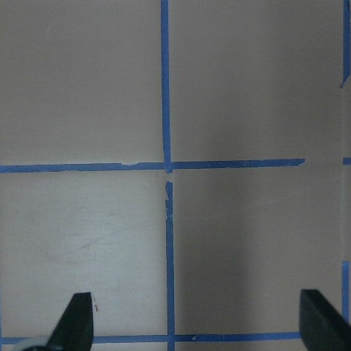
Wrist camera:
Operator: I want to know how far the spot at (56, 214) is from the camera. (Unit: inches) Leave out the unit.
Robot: 18.3
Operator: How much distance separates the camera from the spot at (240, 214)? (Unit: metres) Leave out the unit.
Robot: 0.468
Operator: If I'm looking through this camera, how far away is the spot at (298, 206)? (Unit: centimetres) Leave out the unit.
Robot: 46.9
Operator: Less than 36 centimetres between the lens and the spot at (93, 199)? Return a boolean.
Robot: False
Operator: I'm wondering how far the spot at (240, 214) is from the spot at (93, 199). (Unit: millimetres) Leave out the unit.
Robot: 202
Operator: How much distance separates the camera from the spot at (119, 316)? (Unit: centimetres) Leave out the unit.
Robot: 46.9
